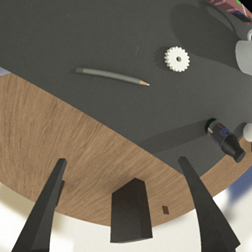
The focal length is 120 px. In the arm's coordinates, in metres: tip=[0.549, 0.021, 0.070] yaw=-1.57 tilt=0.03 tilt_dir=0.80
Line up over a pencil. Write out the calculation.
Pencil: pixel (110, 75)
Where the gripper would land: (119, 103)
Error right in the image ≈ -0.016 m
Error up in the image ≈ 0.055 m
Image right, in the arm's axes = (cos(yaw), sin(yaw)) = (cos(-1.57), sin(-1.57)) = (0.001, -1.000)
Image up, in the arm's axes = (-sin(yaw), cos(yaw)) = (1.000, 0.001)
Move = error right × image right + error up × image up = -0.016 × (0.001, -1.000) + 0.055 × (1.000, 0.001) = (0.055, 0.016) m
Goal = tip + move = (0.549, 0.021) + (0.055, 0.016) = (0.604, 0.037) m
Distance to move = √(0.055² + 0.016²) = 0.057 m
Lined up before the move (within 0.02 m)? 0.057 ≥ 0.02, so no
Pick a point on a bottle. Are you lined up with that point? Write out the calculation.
Bottle: pixel (224, 139)
Where the gripper would land: (119, 103)
Error right in the image ≈ 0.223 m
Error up in the image ≈ -0.028 m
Image right, in the arm's axes = (cos(yaw), sin(yaw)) = (cos(-1.57), sin(-1.57)) = (0.001, -1.000)
Image up, in the arm's axes = (-sin(yaw), cos(yaw)) = (1.000, 0.001)
Move = error right × image right + error up × image up = 0.223 × (0.001, -1.000) + (-0.028) × (1.000, 0.001) = (-0.028, -0.223) m
Goal = tip + move = (0.549, 0.021) + (-0.028, -0.223) = (0.521, -0.202) m
Distance to move = √((-0.028)² + (-0.223)²) = 0.225 m
Lined up (within 0.02 m)? 0.225 ≥ 0.02, so no
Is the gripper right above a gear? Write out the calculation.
Gear: pixel (180, 58)
Where the gripper would land: (119, 103)
Error right in the image ≈ 0.108 m
Error up in the image ≈ 0.100 m
Image right, in the arm's axes = (cos(yaw), sin(yaw)) = (cos(-1.57), sin(-1.57)) = (0.001, -1.000)
Image up, in the arm's axes = (-sin(yaw), cos(yaw)) = (1.000, 0.001)
Move = error right × image right + error up × image up = 0.108 × (0.001, -1.000) + 0.100 × (1.000, 0.001) = (0.100, -0.108) m
Goal = tip + move = (0.549, 0.021) + (0.100, -0.108) = (0.649, -0.087) m
Distance to move = √(0.100² + (-0.108)²) = 0.147 m
Lined up (within 0.02 m)? 0.147 ≥ 0.02, so no
